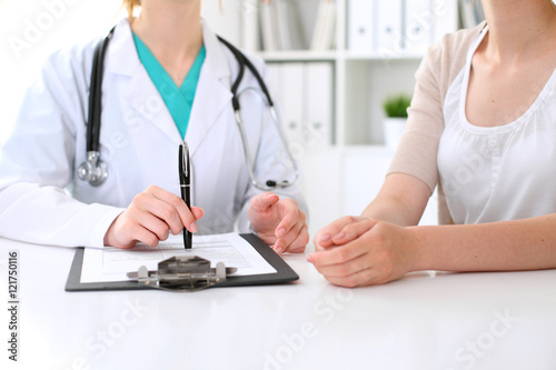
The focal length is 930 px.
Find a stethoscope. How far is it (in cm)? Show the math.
Location: (95, 111)
Opposite edges: (88, 118), (279, 127)
Size in the image = √((279 − 88)² + (127 − 118)²) = 191 px
Actual size ≈ 26.9 cm
Depth = focal length × actual size ÷ size in the image = 930 × 26.9 ÷ 191 = 131.0 cm
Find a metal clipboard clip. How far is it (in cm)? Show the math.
Location: (182, 273)
Opposite edges: (128, 277), (236, 270)
Size in the image = √((236 − 128)² + (277 − 270)²) = 108 px
Actual size ≈ 10.8 cm
Depth = focal length × actual size ÷ size in the image = 930 × 10.8 ÷ 108 = 93.0 cm
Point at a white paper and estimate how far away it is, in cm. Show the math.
Location: (172, 247)
Opposite edges: (83, 262), (255, 251)
Size in the image = √((255 − 83)² + (262 − 251)²) = 172 px
Actual size ≈ 19.2 cm
Depth = focal length × actual size ÷ size in the image = 930 × 19.2 ÷ 172 = 103.8 cm
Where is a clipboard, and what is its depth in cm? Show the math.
Location: (230, 280)
Opposite edges: (66, 282), (288, 267)
Size in the image = √((288 − 66)² + (282 − 267)²) = 223 px
Actual size ≈ 23.2 cm
Depth = focal length × actual size ÷ size in the image = 930 × 23.2 ÷ 223 = 96.8 cm
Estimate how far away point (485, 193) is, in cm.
122.4
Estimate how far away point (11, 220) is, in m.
1.153
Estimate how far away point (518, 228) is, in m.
1.018
